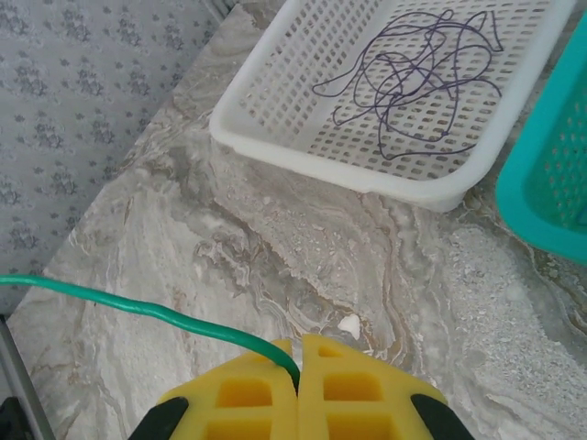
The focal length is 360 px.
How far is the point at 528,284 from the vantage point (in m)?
0.254

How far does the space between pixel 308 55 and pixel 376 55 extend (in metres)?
0.078

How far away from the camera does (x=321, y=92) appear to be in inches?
16.61

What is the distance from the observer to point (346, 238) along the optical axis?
0.344 metres

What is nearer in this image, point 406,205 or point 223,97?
point 406,205

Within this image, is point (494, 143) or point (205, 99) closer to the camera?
point (494, 143)

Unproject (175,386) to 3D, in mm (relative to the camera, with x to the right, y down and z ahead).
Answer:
(-122, 170, 364)

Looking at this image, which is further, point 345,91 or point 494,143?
point 345,91

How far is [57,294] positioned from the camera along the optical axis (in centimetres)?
54.5

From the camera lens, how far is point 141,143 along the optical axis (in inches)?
24.59

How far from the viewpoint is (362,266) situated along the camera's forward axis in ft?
1.061

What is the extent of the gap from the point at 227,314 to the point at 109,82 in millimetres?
512

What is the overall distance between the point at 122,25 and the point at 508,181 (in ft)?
2.253

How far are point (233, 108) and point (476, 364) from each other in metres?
0.306

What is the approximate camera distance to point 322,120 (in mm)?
419

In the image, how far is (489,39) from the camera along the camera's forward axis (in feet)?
1.166

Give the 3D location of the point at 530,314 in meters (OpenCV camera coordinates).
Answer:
(0.164, 0.066, 0.246)

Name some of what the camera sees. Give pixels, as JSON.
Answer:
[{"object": "dark purple cable", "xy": [404, 78]}]
